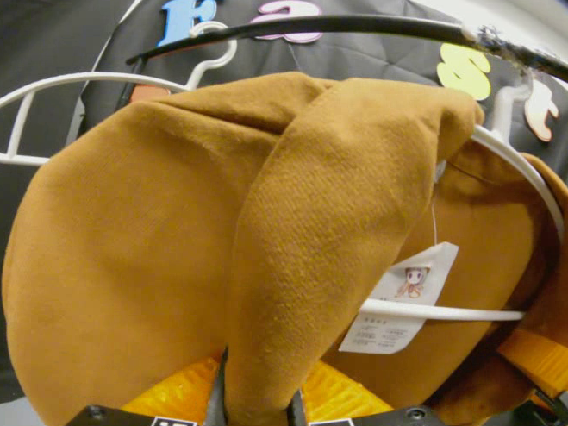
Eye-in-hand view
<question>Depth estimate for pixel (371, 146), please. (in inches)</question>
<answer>2.5 in</answer>
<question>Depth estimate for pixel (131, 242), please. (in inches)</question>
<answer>3.7 in</answer>
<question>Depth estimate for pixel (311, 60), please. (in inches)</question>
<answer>23.7 in</answer>
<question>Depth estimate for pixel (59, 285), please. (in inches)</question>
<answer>3.2 in</answer>
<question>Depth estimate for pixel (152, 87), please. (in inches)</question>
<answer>24.8 in</answer>
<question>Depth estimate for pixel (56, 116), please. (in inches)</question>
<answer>23.1 in</answer>
